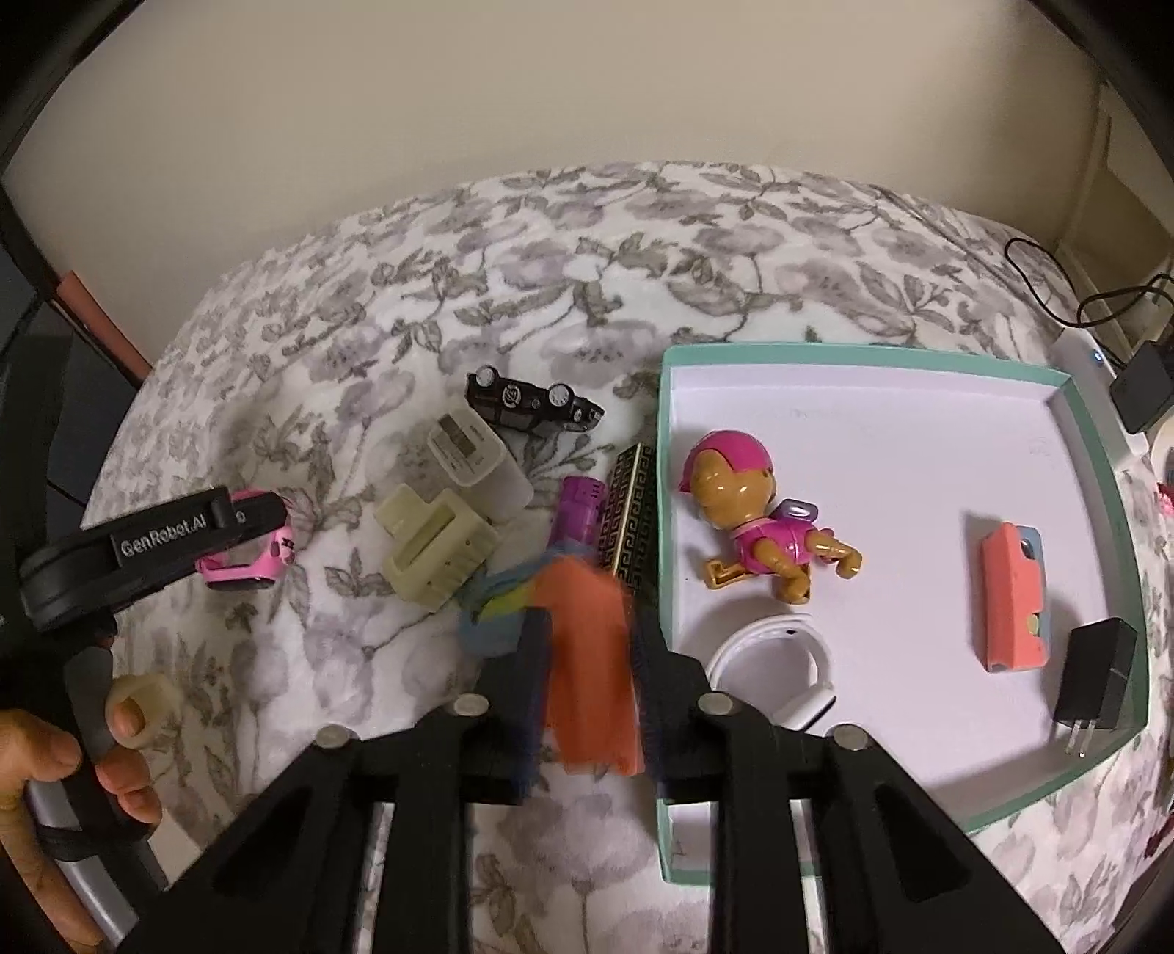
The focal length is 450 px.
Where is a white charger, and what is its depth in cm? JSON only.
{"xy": [478, 467], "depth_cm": 18.8}
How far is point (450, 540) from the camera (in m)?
0.188
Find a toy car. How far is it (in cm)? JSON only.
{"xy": [533, 401], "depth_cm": 21.3}
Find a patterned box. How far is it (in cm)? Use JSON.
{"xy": [632, 514], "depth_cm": 19.4}
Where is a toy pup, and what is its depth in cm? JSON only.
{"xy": [756, 514], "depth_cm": 17.0}
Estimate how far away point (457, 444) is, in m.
0.194
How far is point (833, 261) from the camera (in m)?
0.257
